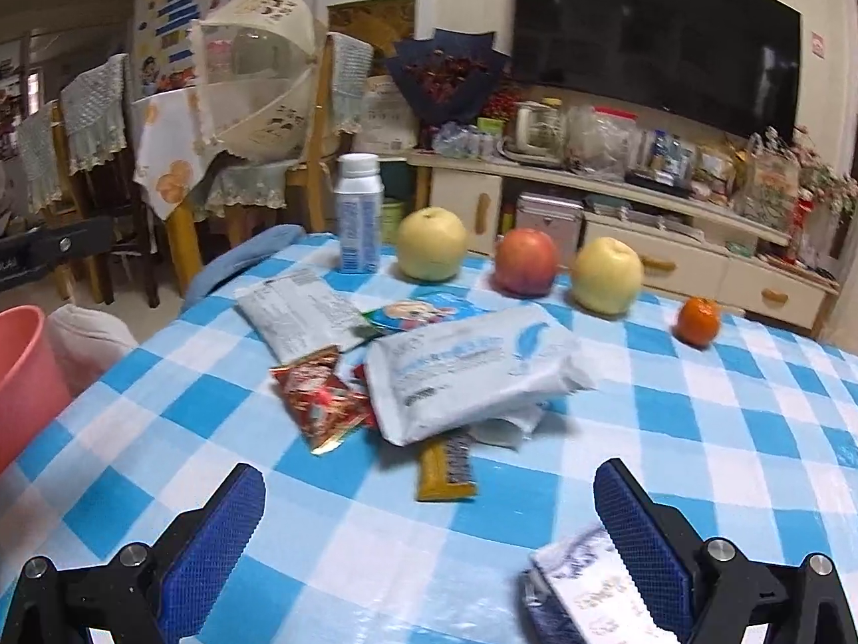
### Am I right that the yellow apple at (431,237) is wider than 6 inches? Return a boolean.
False

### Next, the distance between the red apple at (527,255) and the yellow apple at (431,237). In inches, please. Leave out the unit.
4.0

